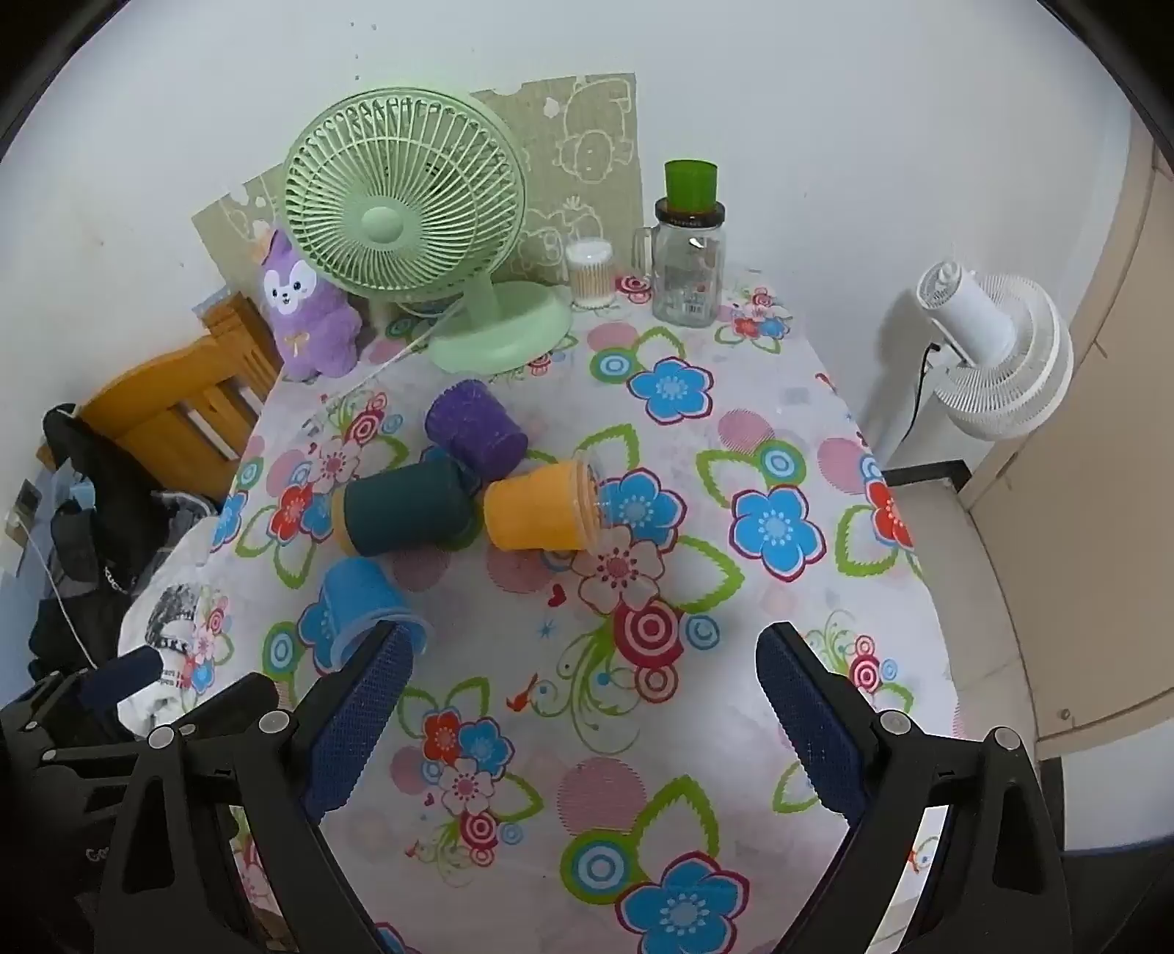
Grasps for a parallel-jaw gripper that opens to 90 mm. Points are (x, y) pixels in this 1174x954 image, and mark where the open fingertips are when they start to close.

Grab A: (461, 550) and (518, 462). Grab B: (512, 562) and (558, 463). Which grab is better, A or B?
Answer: B

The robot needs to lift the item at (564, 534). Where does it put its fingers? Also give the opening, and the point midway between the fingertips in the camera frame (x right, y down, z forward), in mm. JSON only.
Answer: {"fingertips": [[481, 518], [599, 511]], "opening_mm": 89, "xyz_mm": [-32, 10, 327]}

